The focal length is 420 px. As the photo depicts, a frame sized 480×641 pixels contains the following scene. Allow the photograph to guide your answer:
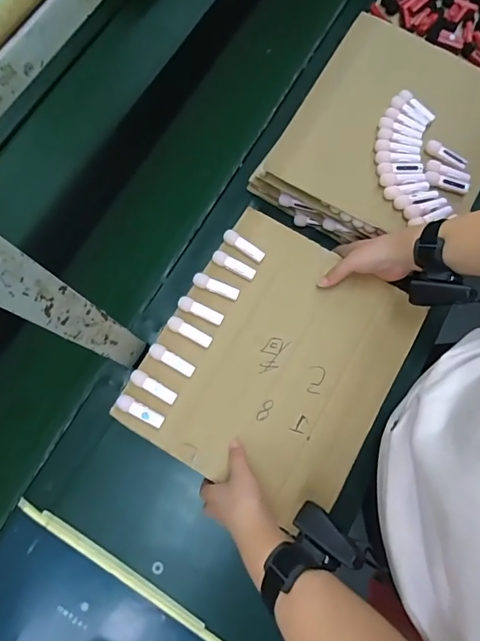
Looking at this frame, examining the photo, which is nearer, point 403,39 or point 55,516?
point 55,516

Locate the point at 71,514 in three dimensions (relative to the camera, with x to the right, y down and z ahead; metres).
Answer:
(-0.226, 0.259, 0.580)

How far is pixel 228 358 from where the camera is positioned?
1.861ft

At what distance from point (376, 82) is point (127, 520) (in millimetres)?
780

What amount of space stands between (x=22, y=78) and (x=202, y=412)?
406 mm

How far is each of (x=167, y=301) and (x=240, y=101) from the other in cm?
48.7

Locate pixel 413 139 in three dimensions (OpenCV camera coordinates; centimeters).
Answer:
(25.5, -26.6, 60.8)

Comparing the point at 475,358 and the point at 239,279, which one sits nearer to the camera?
the point at 475,358

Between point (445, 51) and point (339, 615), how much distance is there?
810 millimetres

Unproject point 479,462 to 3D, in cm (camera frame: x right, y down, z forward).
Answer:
(14.4, 8.5, 25.7)

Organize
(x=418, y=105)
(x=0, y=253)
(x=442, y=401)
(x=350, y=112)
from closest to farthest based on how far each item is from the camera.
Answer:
(x=0, y=253) < (x=442, y=401) < (x=418, y=105) < (x=350, y=112)

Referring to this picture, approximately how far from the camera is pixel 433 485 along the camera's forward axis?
0.279m

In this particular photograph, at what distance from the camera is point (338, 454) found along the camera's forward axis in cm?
54.3

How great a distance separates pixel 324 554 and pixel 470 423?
0.714 feet

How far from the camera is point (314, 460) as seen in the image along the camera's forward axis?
54.2 cm

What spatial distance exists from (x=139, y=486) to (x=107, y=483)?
44mm

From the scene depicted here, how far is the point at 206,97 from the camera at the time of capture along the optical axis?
84.9cm

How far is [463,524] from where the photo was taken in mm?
242

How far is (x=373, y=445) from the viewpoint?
544 mm

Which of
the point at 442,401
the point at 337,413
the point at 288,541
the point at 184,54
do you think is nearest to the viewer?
the point at 442,401

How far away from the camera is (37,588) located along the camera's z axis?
0.570 m

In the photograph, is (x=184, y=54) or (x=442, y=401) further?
(x=184, y=54)

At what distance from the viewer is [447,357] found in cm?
41.1
